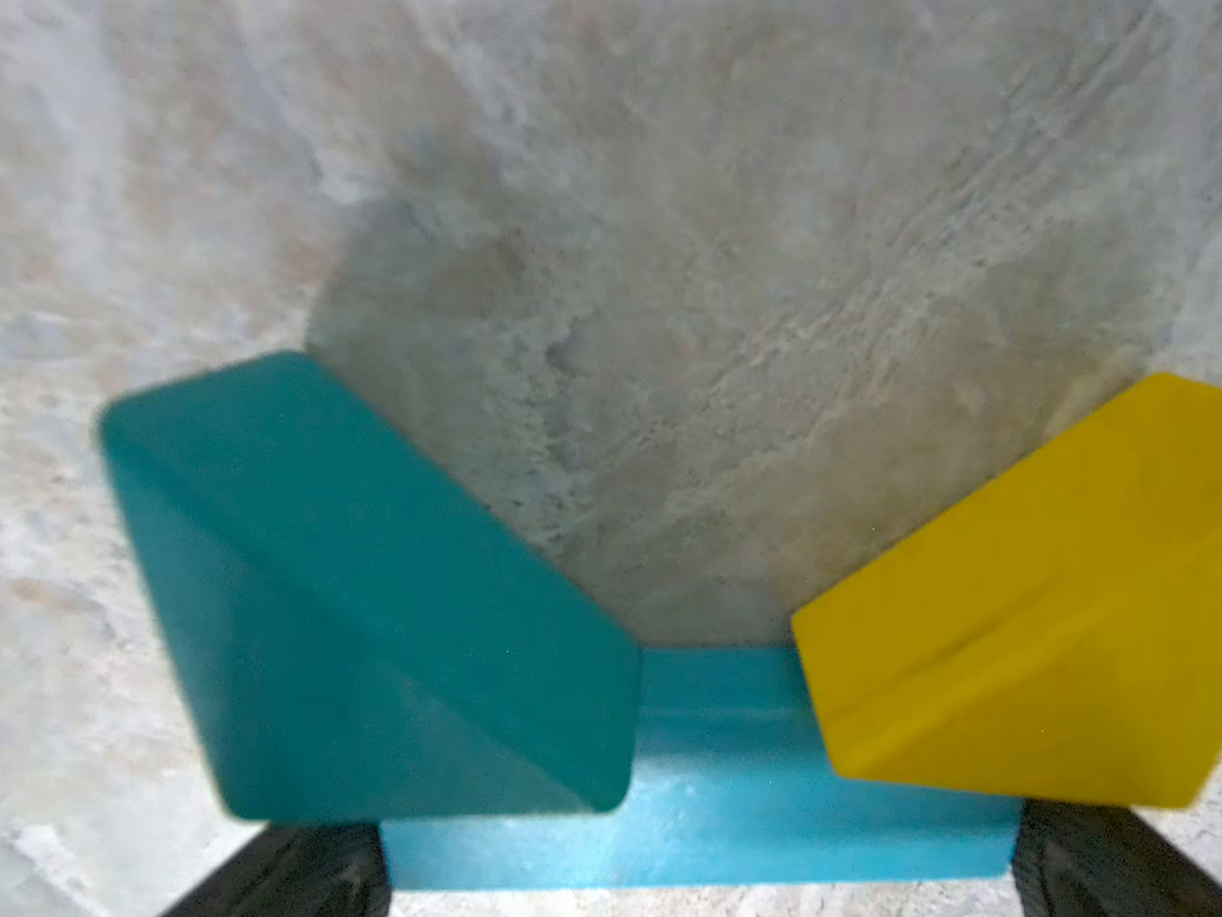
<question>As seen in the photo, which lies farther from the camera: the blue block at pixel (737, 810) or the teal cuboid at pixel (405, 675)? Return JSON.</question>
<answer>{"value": "blue block"}</answer>
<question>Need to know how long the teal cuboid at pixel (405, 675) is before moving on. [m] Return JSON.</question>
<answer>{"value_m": 0.054}</answer>
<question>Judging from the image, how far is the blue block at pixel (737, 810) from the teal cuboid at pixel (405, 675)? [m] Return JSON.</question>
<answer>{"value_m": 0.048}</answer>
